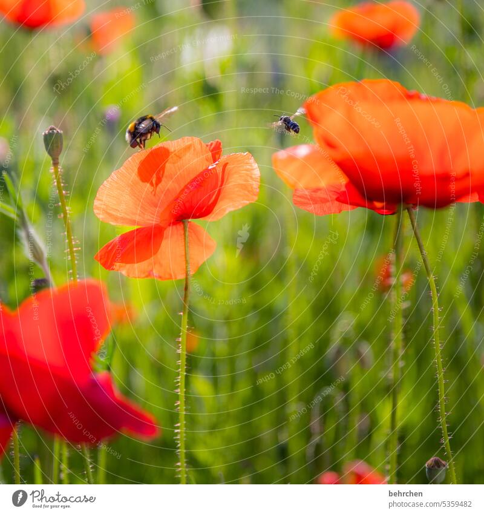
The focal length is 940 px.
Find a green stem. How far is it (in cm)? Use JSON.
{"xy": [435, 345], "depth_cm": 35.3}
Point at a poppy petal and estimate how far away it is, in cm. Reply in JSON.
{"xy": [150, 182], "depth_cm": 32.9}
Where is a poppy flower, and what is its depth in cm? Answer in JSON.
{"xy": [170, 204], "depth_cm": 33.5}
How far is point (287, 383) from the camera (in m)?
0.505
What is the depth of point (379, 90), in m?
0.340
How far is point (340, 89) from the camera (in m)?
0.339
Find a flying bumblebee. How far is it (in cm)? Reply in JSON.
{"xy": [146, 128], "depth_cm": 38.5}
